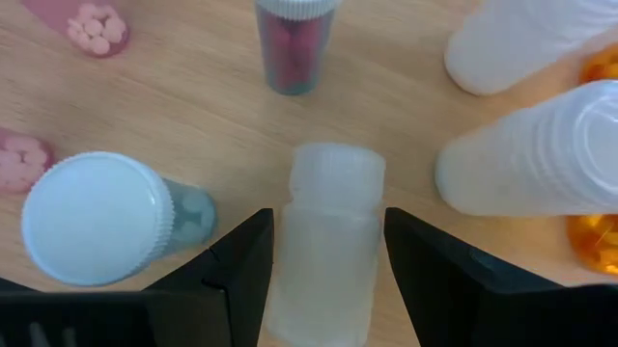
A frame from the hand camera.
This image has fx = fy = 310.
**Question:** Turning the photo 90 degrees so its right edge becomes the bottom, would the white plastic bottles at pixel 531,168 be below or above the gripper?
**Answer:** below

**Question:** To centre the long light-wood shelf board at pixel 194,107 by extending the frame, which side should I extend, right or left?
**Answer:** left

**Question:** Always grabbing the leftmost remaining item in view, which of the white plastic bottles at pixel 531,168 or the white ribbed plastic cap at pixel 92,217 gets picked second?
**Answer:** the white plastic bottles

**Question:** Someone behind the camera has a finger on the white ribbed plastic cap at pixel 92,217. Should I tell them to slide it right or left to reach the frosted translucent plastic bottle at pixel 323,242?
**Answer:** right

